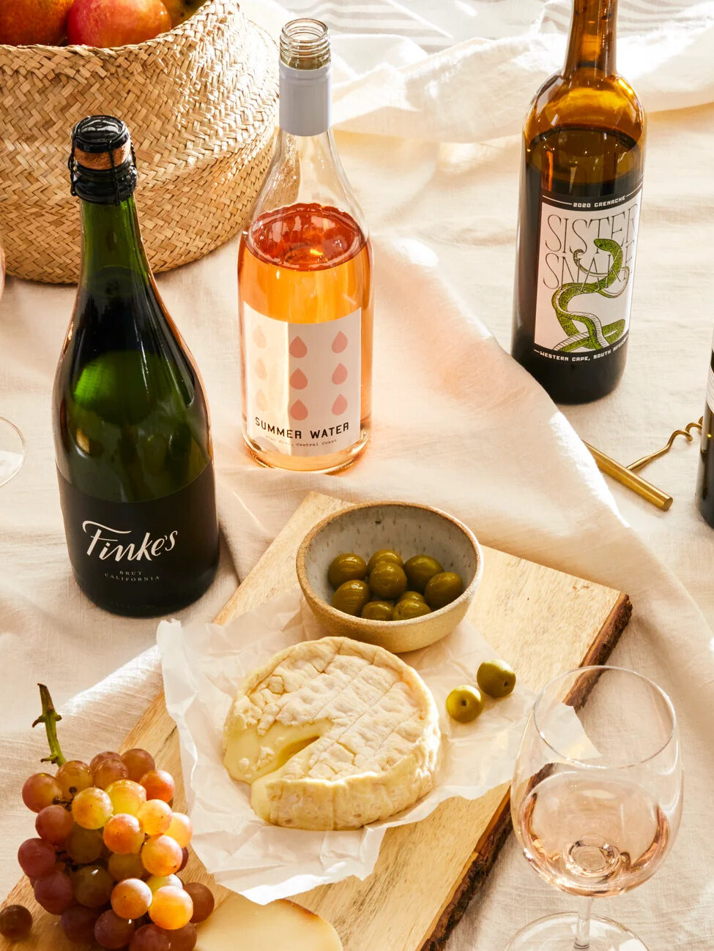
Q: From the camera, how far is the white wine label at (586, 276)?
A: about 121.4 centimetres
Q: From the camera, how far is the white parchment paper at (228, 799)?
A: about 102.5 centimetres
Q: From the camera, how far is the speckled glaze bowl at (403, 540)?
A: about 115.9 centimetres
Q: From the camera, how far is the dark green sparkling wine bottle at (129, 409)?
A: about 111.1 centimetres
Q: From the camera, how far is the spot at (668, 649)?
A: about 113.7 centimetres
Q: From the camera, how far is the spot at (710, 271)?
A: about 141.7 centimetres
